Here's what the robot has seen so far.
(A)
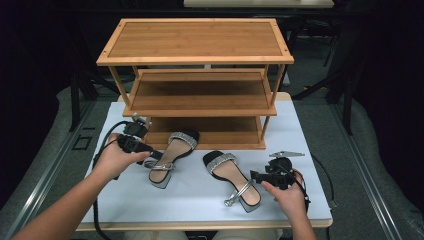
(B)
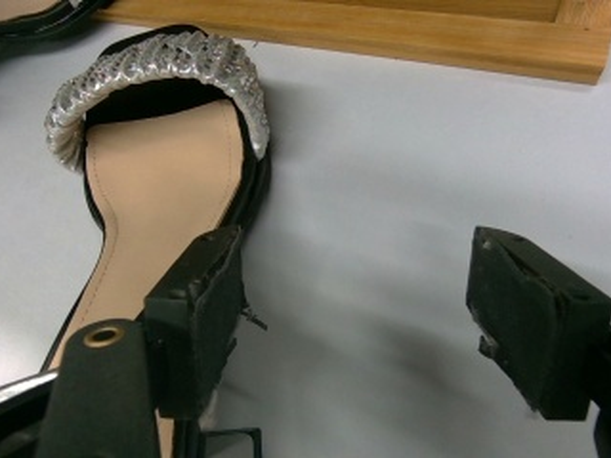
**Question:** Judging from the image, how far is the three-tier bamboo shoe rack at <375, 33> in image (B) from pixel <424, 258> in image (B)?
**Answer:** 10.6 centimeters

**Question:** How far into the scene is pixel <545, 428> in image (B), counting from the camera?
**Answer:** 11.7 centimeters

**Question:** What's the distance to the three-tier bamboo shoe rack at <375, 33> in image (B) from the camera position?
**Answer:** 18.4 centimeters

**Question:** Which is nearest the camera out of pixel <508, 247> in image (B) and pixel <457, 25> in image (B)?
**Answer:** pixel <508, 247> in image (B)

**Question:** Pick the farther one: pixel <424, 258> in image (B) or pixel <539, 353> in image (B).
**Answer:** pixel <424, 258> in image (B)

